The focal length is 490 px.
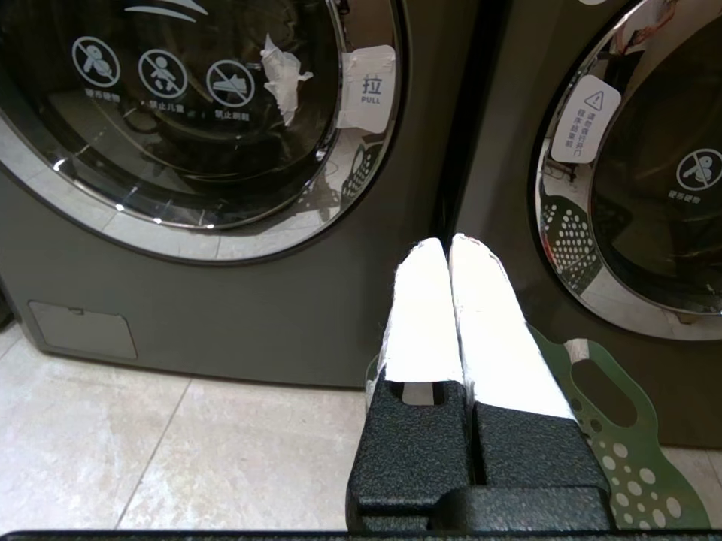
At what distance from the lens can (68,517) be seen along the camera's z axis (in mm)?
717

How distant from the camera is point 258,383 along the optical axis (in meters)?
0.904

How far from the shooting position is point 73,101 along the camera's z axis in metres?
0.602

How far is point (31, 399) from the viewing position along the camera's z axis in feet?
2.786

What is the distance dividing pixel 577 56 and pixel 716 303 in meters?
0.412

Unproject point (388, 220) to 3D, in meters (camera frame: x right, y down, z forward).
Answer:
(0.039, -0.070, 0.674)

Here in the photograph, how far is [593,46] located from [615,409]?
429mm

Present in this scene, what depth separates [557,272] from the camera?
25.15 inches

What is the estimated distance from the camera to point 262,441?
32.28 inches

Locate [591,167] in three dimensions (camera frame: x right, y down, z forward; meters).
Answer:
(0.269, -0.120, 0.545)

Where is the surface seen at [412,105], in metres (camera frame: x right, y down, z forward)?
(0.062, -0.195, 0.573)

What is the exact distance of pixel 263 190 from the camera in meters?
0.661

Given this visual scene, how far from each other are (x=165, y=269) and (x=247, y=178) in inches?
8.09

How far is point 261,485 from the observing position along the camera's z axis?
76.5 cm

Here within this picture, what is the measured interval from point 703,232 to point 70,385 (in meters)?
1.004

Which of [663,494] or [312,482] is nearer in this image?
[663,494]

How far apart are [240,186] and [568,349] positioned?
0.478 m

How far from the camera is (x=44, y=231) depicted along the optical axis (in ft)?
2.386

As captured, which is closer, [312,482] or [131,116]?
[131,116]

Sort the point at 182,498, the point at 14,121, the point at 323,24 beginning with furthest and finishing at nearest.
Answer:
the point at 182,498
the point at 14,121
the point at 323,24

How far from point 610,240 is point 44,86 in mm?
708

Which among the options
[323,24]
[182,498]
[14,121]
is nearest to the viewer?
[323,24]

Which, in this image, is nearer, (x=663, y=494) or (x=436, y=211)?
(x=663, y=494)
